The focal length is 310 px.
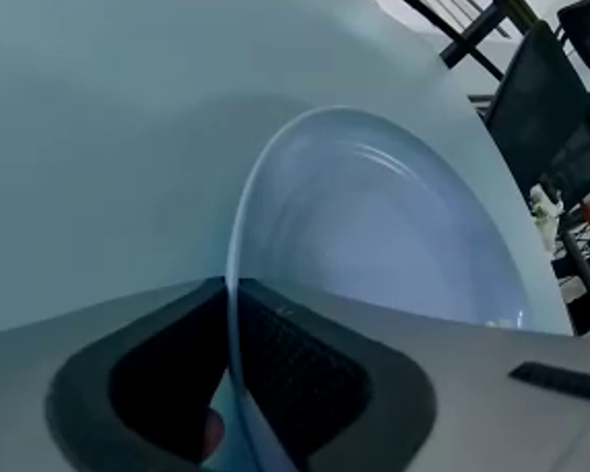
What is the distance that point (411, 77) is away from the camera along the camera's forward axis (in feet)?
1.355

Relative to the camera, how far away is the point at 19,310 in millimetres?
83

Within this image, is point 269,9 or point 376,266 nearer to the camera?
point 376,266

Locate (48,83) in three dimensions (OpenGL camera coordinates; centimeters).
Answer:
(-11.7, 6.5, -10.5)

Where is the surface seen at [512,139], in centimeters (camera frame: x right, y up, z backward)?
(53.1, 19.2, -67.2)

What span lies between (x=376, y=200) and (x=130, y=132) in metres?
0.156

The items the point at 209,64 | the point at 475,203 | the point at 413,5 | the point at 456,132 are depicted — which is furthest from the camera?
the point at 413,5

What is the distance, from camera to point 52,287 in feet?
0.301

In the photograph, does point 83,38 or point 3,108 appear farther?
point 83,38

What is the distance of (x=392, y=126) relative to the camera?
0.708ft

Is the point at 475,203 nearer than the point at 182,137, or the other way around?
the point at 182,137

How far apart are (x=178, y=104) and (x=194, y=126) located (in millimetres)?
18

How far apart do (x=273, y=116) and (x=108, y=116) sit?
107 mm

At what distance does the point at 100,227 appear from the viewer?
0.108 meters

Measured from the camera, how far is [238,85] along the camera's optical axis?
186 mm

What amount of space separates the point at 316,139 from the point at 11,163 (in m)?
0.152

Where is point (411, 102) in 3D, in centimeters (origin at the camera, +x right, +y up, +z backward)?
(15.2, 15.7, -36.0)

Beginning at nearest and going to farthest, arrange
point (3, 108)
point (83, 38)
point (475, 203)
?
point (3, 108) < point (83, 38) < point (475, 203)

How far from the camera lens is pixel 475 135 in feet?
1.548

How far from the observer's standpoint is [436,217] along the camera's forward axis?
240mm

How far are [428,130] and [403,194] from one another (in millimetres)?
172

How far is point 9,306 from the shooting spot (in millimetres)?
81

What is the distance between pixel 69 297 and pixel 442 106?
0.503m
